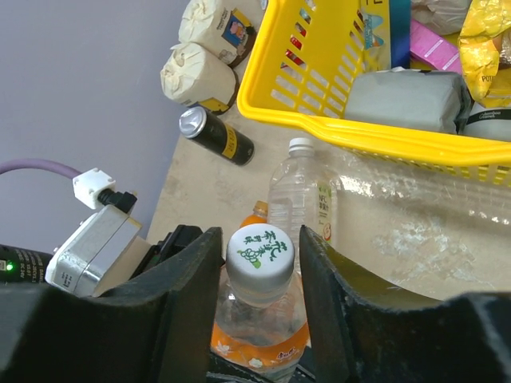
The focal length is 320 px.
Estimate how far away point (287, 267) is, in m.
0.128
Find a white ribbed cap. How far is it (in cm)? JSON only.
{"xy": [259, 261], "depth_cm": 12.8}
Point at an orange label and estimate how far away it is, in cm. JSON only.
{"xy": [247, 355], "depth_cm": 16.6}
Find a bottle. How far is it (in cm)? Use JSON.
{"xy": [302, 199], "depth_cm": 44.4}
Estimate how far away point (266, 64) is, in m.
0.318
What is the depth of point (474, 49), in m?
0.260
